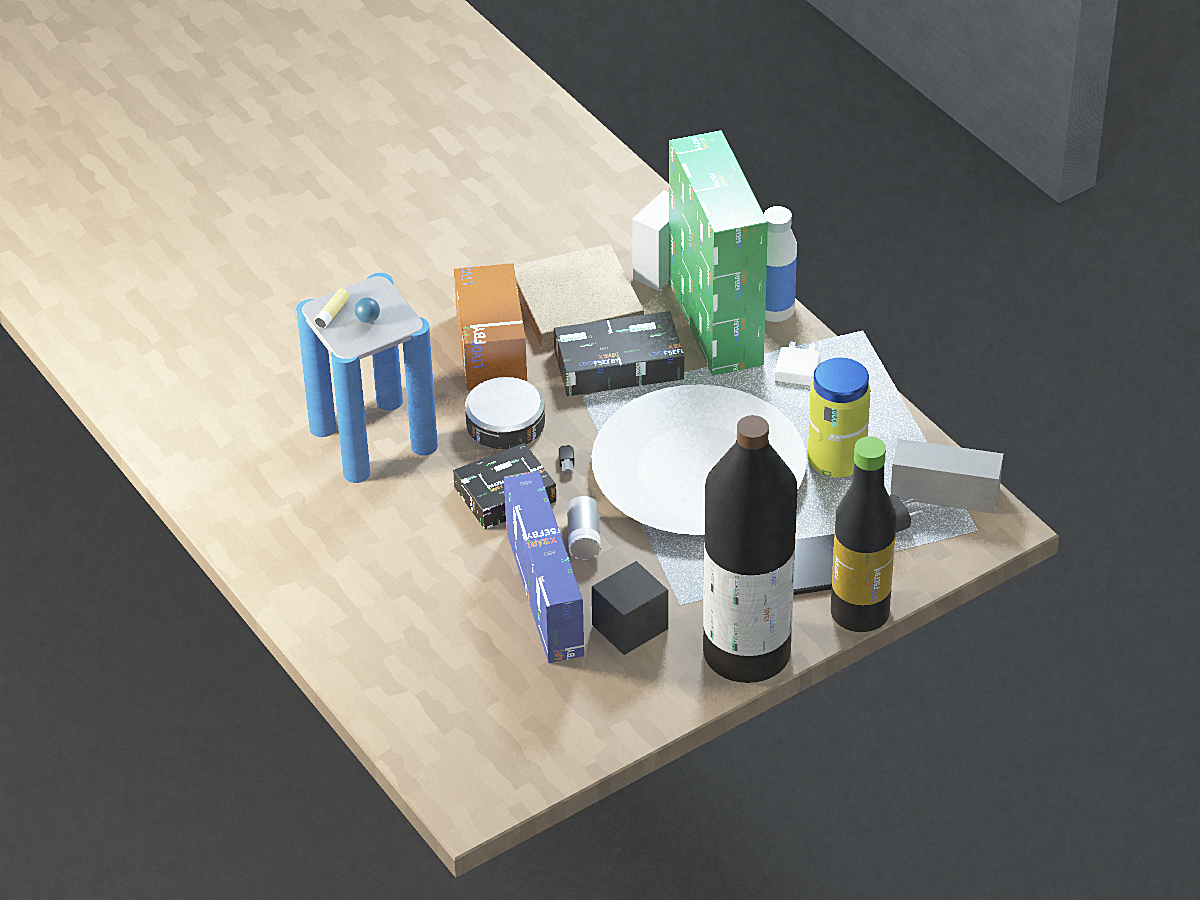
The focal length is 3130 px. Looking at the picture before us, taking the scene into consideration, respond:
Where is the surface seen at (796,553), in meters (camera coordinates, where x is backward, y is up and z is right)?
(-3.218, -0.107, 0.202)

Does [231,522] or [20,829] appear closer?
[231,522]

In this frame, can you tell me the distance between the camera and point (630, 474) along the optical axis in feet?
10.846

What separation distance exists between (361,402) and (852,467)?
0.521 meters

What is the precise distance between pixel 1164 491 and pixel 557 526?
1.623 meters

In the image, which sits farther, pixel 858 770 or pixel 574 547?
pixel 858 770

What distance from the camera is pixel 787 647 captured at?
3.103m

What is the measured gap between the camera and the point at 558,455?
333.9 cm

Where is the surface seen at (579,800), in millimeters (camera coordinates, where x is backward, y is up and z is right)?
(-3014, -338, -20)

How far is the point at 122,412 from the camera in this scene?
3.397m

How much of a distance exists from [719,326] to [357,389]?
414 mm

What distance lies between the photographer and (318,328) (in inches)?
127.14

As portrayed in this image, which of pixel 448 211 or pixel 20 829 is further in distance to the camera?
pixel 20 829

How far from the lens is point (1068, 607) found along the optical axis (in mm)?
4362

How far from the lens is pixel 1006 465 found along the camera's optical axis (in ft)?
14.979

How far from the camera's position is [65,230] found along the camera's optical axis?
11.869ft

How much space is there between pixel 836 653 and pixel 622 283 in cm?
57.8
